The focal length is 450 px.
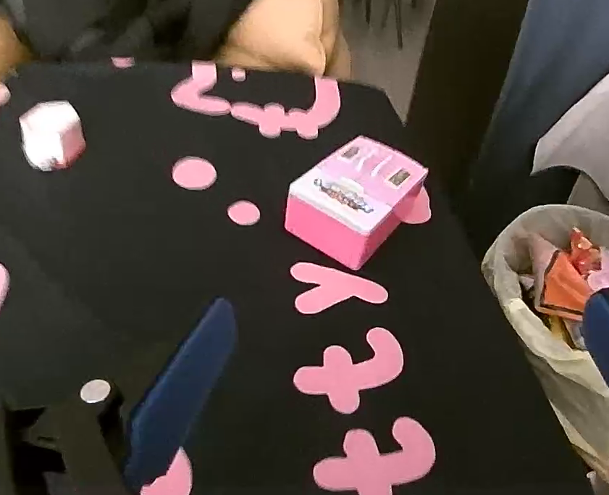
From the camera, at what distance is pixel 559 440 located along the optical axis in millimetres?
245

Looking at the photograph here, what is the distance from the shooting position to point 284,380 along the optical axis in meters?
0.269

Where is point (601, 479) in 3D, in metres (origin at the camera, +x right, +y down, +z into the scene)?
(0.210, 0.192, 0.253)

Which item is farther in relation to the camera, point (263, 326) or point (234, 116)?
point (234, 116)

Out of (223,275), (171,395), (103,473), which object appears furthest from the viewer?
(223,275)

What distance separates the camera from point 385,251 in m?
0.362

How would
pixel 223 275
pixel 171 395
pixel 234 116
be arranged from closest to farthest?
pixel 171 395, pixel 223 275, pixel 234 116

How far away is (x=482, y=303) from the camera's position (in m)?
0.329

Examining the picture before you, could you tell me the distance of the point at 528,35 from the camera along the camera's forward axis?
0.446 m

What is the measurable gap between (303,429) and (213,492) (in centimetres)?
6.6

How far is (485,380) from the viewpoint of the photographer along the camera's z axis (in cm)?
27.9

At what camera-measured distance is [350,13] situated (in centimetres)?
257.6

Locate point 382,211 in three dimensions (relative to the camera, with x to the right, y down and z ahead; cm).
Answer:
(5.8, -2.6, 32.6)

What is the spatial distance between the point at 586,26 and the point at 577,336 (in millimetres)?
394

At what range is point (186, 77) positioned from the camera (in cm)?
52.6

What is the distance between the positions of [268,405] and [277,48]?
50.0 cm

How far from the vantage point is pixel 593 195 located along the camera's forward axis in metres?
0.531

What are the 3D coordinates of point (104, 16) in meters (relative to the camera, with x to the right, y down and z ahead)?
(-0.319, -0.320, 0.554)

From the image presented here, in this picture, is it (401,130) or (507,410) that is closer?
(507,410)

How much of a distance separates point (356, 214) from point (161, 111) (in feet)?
0.909

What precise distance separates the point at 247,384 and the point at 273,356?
26 millimetres

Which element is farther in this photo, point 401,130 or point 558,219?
point 401,130

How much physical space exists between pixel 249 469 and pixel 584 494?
20.5 centimetres
